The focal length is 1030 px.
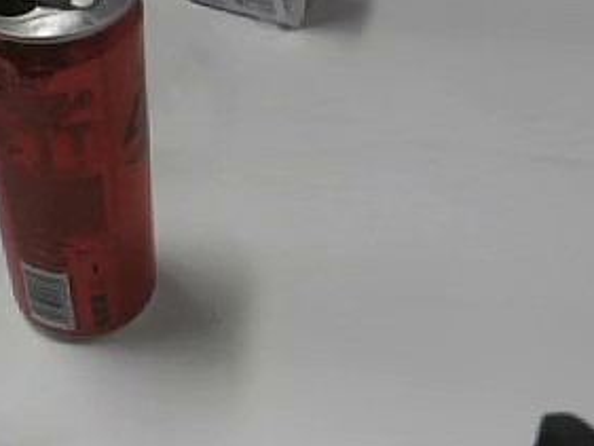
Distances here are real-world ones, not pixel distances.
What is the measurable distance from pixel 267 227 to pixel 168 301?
5.6 cm

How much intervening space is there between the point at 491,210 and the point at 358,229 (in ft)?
0.19

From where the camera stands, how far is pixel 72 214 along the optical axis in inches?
13.10

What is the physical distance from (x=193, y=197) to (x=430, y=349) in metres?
0.12

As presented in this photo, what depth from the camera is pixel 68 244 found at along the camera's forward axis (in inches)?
13.45

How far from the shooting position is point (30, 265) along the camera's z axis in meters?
0.35

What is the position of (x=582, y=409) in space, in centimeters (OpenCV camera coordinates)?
(10.3, 6.8, 37.7)

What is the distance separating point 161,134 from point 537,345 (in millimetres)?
186

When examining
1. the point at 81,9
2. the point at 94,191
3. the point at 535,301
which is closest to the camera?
the point at 81,9

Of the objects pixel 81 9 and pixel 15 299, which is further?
pixel 15 299

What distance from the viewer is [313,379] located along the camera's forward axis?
37.8 centimetres

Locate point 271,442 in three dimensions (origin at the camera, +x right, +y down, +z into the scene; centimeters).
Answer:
(-0.9, 7.7, 35.8)

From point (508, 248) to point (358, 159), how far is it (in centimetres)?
7.7

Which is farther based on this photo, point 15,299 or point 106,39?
point 15,299

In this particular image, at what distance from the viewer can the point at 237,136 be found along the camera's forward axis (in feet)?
1.52

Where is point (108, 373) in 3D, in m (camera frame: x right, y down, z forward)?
(-0.069, 0.055, 0.374)

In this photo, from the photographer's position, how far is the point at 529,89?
49.6cm

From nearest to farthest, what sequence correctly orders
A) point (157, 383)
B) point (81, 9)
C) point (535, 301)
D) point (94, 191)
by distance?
point (81, 9) → point (94, 191) → point (157, 383) → point (535, 301)

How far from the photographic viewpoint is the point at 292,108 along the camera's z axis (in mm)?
477

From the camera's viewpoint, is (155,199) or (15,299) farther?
(155,199)

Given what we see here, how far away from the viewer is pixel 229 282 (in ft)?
1.33

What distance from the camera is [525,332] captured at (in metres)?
0.40

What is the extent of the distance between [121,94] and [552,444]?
0.22m
